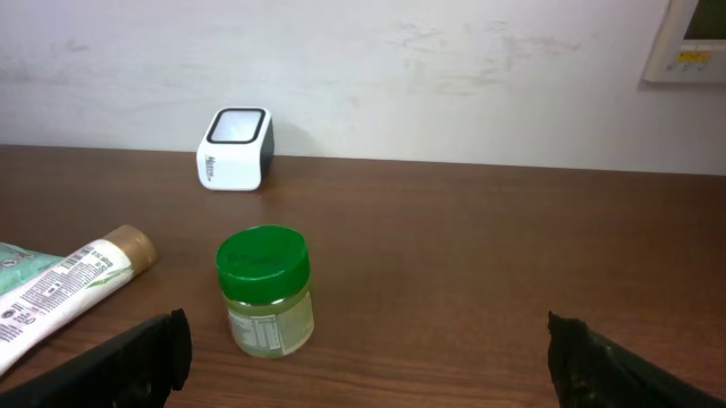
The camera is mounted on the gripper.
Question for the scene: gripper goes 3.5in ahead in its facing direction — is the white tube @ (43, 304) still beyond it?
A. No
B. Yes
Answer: B.
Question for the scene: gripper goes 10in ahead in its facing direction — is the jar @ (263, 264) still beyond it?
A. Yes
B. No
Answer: B.
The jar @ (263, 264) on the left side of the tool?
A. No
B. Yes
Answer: B.
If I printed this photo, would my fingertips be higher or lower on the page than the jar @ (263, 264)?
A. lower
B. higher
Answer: A.
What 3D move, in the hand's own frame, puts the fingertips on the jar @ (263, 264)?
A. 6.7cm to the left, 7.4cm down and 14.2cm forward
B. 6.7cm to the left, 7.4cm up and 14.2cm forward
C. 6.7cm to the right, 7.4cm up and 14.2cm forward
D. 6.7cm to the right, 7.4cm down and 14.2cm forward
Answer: A.
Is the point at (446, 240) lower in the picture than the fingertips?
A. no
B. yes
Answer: A.
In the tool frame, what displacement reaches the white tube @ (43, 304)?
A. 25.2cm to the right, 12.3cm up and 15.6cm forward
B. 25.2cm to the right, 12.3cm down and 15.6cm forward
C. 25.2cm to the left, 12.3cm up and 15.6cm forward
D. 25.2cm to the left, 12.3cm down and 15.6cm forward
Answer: D.
